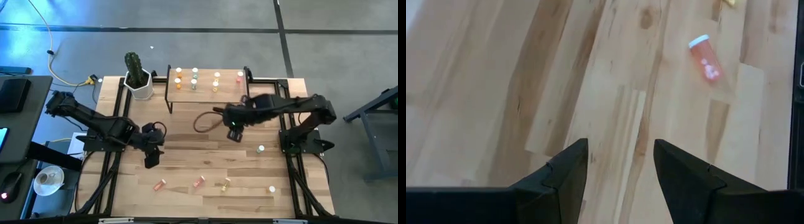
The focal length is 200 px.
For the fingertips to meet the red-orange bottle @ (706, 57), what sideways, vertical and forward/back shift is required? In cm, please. 14.1 to the right / 3.2 up / 21.9 forward
